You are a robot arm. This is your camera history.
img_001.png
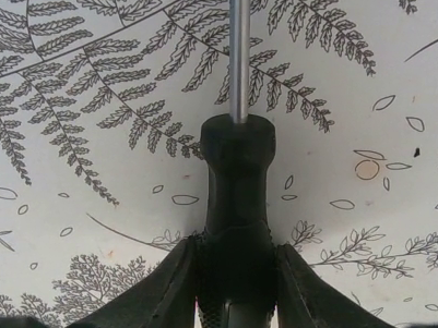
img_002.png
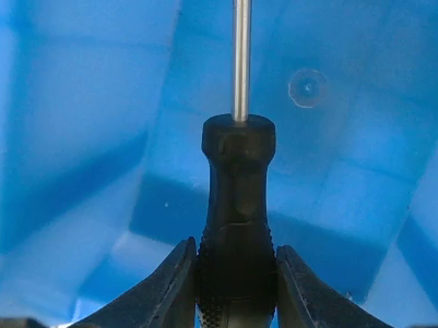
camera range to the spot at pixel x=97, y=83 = 0.133 meters.
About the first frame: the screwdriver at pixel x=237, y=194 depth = 0.121 meters.
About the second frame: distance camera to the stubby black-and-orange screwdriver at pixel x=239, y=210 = 0.122 meters.
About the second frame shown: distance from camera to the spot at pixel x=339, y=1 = 0.180 meters.
